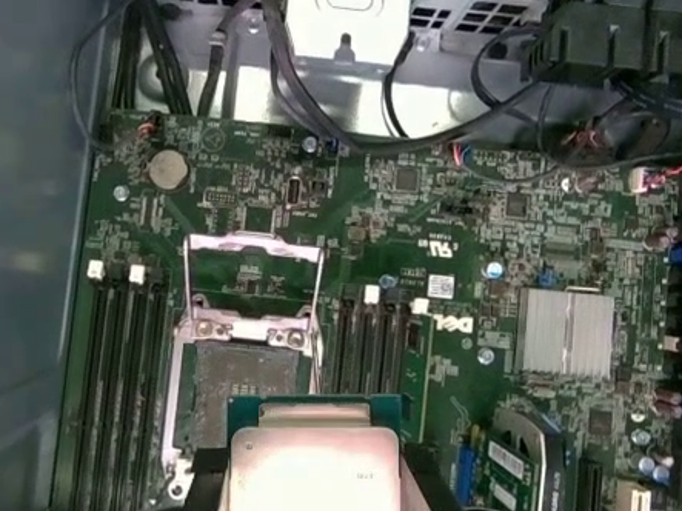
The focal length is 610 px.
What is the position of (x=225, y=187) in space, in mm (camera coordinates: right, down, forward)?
(-60, -35, 311)

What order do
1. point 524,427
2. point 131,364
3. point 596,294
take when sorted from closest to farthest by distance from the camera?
point 524,427, point 131,364, point 596,294

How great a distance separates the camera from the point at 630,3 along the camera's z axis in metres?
0.254

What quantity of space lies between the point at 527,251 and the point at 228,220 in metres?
0.155

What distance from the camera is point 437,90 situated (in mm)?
337

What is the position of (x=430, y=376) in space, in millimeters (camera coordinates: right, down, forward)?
(45, 61, 319)

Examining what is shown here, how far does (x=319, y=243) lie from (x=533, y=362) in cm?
12.1

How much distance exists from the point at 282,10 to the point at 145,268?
13.7cm

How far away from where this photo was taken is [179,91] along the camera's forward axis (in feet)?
1.049

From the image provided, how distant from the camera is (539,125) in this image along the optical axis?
31.9 cm

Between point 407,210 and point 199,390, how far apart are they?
14.0 centimetres

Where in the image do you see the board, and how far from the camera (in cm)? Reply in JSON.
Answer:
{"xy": [468, 237], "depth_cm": 32.3}

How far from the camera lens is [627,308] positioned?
33.0cm

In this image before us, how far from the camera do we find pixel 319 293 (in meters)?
0.313

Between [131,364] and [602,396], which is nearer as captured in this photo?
[131,364]

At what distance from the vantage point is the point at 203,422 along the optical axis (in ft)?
0.997

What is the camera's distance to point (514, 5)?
295 mm

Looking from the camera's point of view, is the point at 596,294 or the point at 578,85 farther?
the point at 596,294
